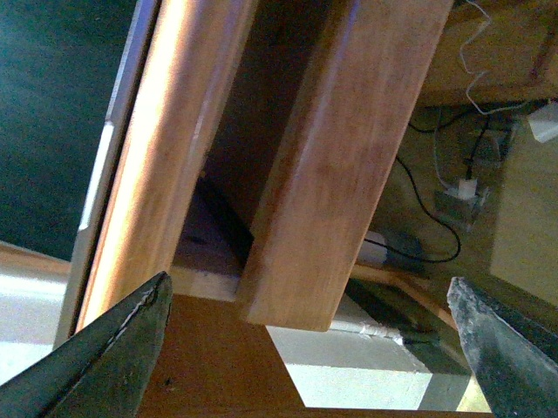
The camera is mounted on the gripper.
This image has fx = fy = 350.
- Is the pull-out tray at (340,166) within a radius of 5 inches around the gripper fingertips?
- yes
